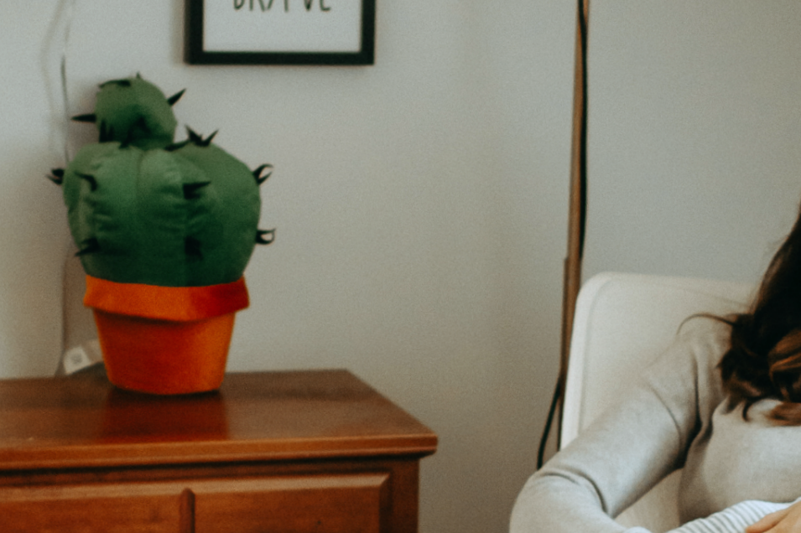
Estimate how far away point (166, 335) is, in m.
2.969
